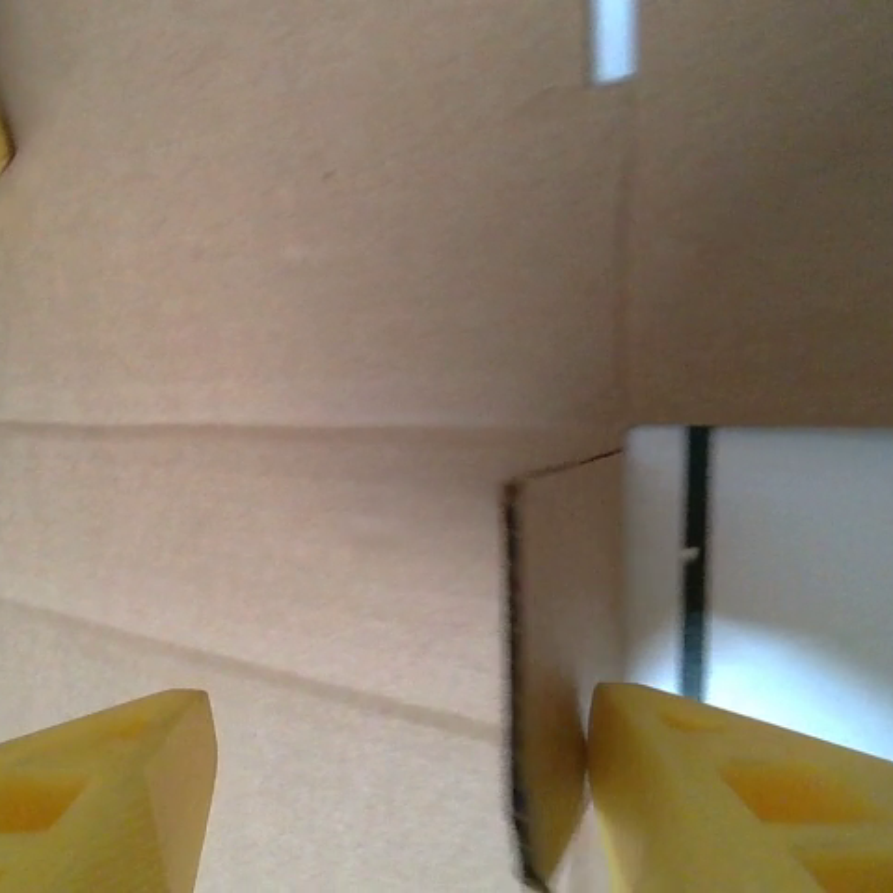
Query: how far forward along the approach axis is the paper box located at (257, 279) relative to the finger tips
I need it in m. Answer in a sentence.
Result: Along the gripper's pointing direction, the paper box located at (257, 279) lies ahead of the fingertips by 0.083 metres.
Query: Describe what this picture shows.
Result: Two yellow gripper fingers reach over creased brown cardboard, with a pale panel crossed by a dark stripe at the right.
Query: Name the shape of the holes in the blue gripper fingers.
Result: The gripper fingers are yellow, not blue.
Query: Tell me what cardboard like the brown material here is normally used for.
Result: It is normally used for making boxes and packaging to store or ship goods.
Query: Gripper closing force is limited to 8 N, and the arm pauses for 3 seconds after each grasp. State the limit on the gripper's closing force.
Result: The gripper's closing force is limited to 8 N.
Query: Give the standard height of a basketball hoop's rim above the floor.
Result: A standard basketball rim is 10 feet, or about 3.05 metres, above the floor.
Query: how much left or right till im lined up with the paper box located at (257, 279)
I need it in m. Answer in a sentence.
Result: Seen from the wrist camera, the paper box located at (257, 279) is offset from the fingertips by 0.028 metres to the left.
